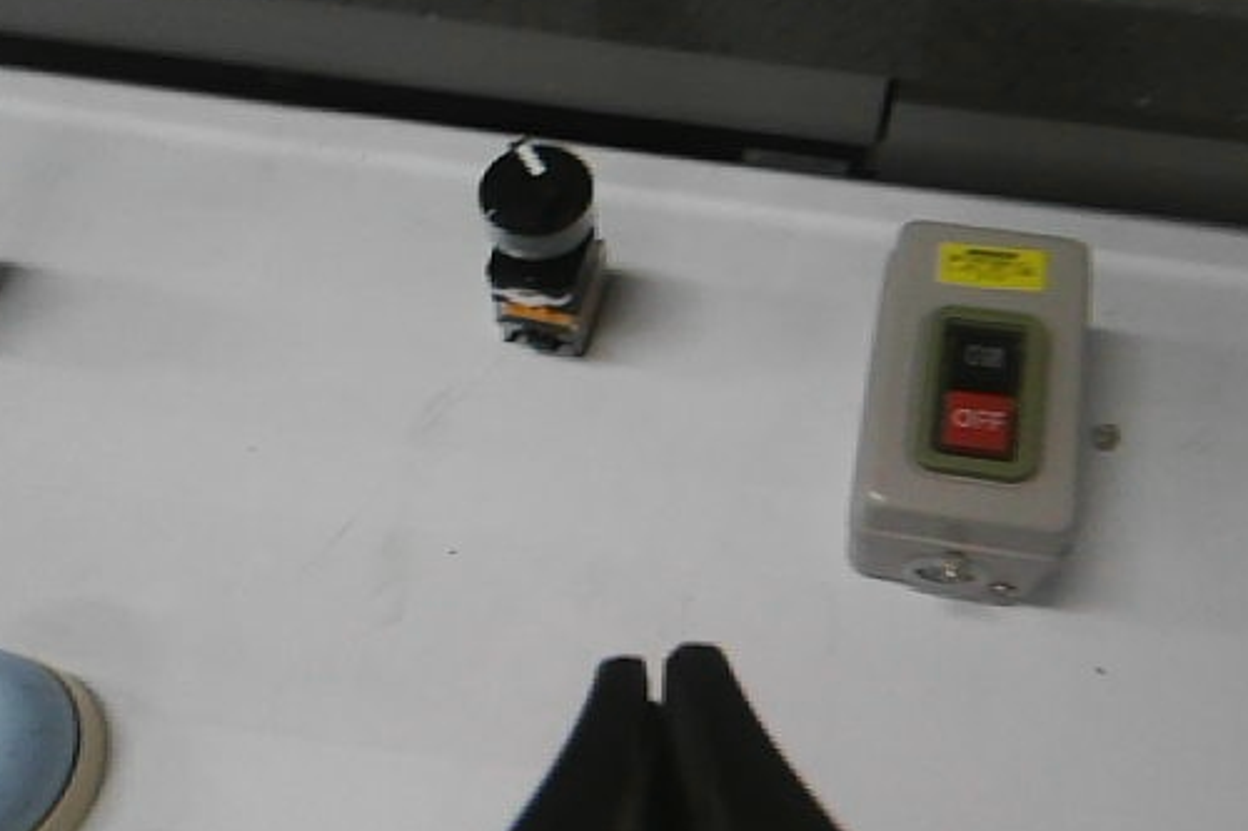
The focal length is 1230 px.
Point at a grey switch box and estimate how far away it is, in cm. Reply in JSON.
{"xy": [964, 497], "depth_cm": 32.6}
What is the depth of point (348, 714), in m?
0.35
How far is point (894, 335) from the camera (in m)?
0.35
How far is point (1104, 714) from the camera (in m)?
0.34
